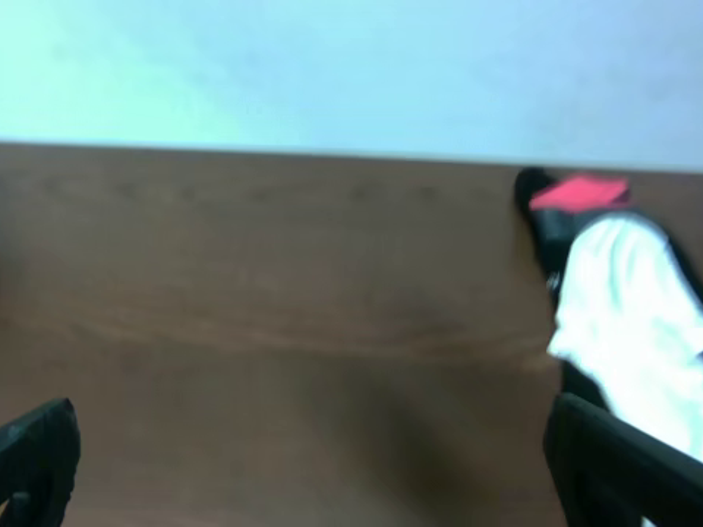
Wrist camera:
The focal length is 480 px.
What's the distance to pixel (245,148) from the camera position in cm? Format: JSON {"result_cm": 71.4}
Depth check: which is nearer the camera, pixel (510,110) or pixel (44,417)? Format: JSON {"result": "pixel (44,417)"}
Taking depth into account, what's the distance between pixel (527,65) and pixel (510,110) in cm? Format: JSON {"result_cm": 6.2}
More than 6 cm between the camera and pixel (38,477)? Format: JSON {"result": true}
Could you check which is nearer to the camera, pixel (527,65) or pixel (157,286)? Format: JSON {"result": "pixel (157,286)"}
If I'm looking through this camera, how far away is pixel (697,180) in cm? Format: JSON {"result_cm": 70.9}
